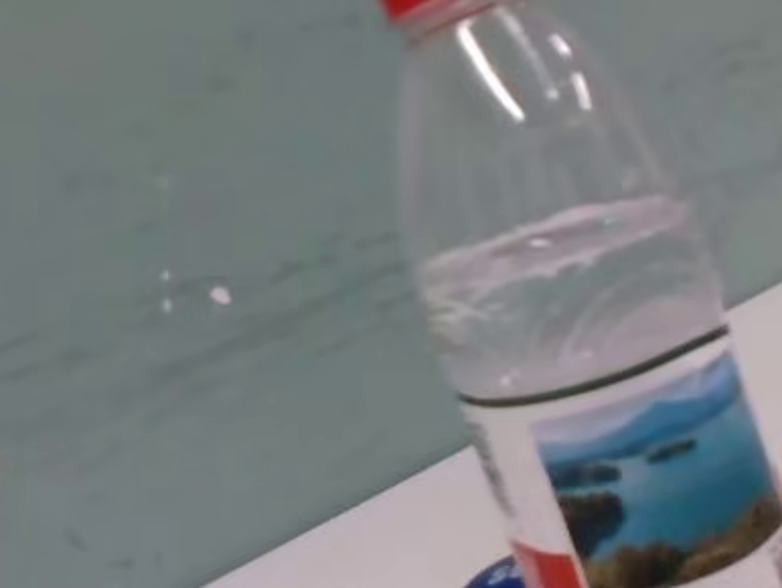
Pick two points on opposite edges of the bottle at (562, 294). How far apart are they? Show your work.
Physical span ≈ 5.9 cm
Endpoints: (434, 337), (703, 248)
Apparent span = sqrt((703 - 434)^2 + (337 - 248)^2) = 283 px
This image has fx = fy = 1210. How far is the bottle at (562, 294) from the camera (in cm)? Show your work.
Depth = focal length * physical span / apparent span = 1210 * 5.9 / 283 = 25.2 cm
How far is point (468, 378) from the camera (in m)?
0.261
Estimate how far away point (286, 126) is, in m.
0.580
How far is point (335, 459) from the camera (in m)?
0.600
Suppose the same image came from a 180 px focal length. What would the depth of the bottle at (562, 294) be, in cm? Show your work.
Depth = focal length * physical span / apparent span = 180 * 5.9 / 283 = 3.8 cm
